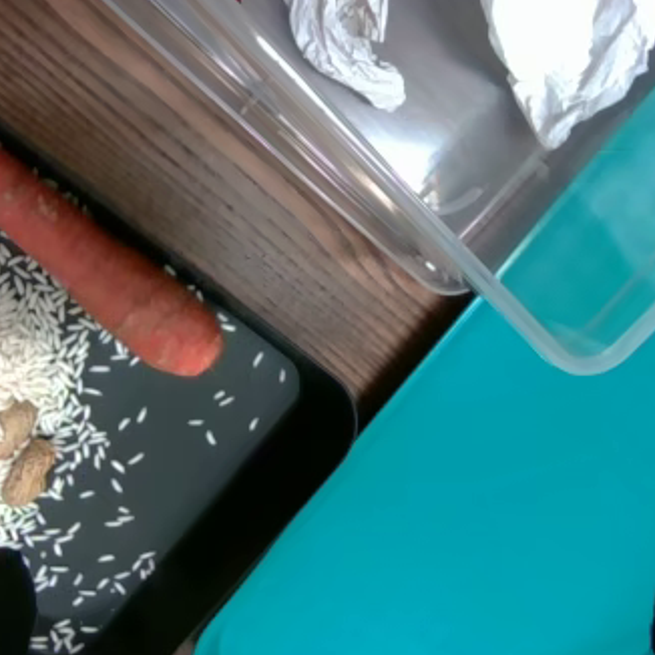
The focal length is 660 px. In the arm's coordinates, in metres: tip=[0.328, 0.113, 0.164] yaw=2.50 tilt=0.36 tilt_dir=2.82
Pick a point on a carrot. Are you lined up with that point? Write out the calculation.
Carrot: at (127, 292)
Where the gripper would land: (200, 316)
Error right in the image ≈ -0.023 m
Error up in the image ≈ 0.010 m
Image right, in the arm's axes = (cos(yaw), sin(yaw)) = (cos(2.50), sin(2.50)) = (-0.801, 0.598)
Image up, in the arm's axes = (-sin(yaw), cos(yaw)) = (-0.598, -0.801)
Move = error right × image right + error up × image up = -0.023 × (-0.801, 0.598) + 0.010 × (-0.598, -0.801) = (0.012, -0.022) m
New position = tip + move = (0.328, 0.113) + (0.012, -0.022) = (0.340, 0.091) m
Distance to move = √(0.012² + (-0.022)²) = 0.025 m
Lined up (within 0.02 m)? 0.025 ≥ 0.02, so no
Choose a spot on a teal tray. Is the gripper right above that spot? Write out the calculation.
Teal tray: at (449, 591)
Where the gripper would land: (200, 316)
Error right in the image ≈ 0.122 m
Error up in the image ≈ -0.168 m
Image right, in the arm's axes = (cos(yaw), sin(yaw)) = (cos(2.50), sin(2.50)) = (-0.801, 0.598)
Image up, in the arm's axes = (-sin(yaw), cos(yaw)) = (-0.598, -0.801)
Move = error right × image right + error up × image up = 0.122 × (-0.801, 0.598) + (-0.168) × (-0.598, -0.801) = (0.003, 0.208) m
New position = tip + move = (0.328, 0.113) + (0.003, 0.208) = (0.331, 0.321) m
Distance to move = √(0.003² + 0.208²) = 0.208 m
Lined up (within 0.02 m)? 0.208 ≥ 0.02, so no
